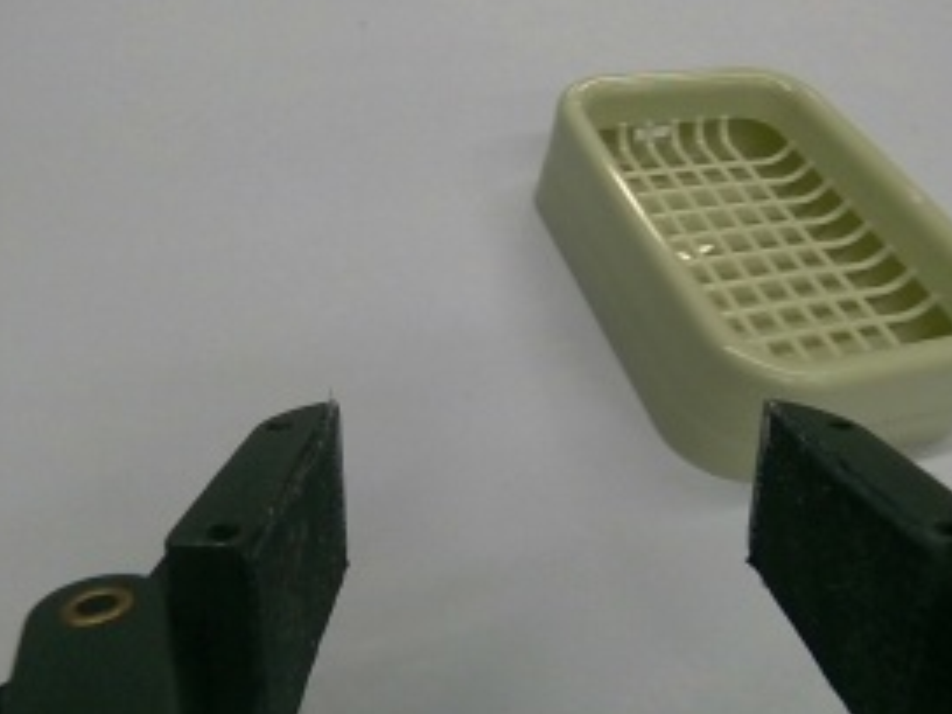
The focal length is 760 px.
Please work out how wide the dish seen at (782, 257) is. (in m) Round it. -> 0.13 metres.
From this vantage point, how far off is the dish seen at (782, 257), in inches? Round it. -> 8 inches.
